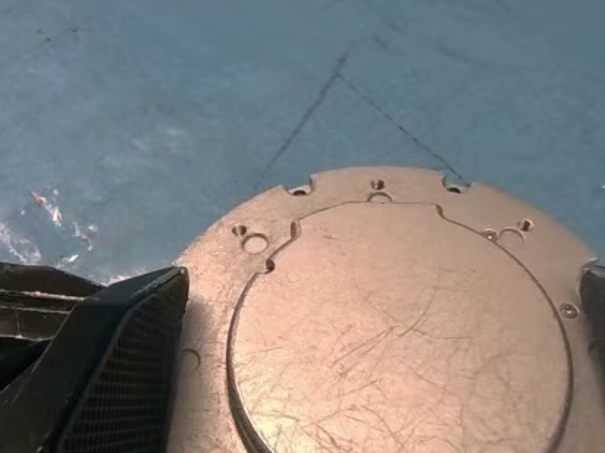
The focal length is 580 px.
<question>Determine whether pixel 523,314 is positioned farther from the camera than pixel 232,25. True or false?</question>
<answer>false</answer>
<question>Depth to pixel 94,207, please.</question>
<answer>I'd estimate 18.2cm.</answer>
<question>Tell me: pixel 423,76 or pixel 196,216, which is nearer the camera?</question>
<answer>Pixel 196,216, by the look of it.</answer>
<question>Less than 29cm from the camera: is that where pixel 66,223 is? True or false?</question>
<answer>true</answer>
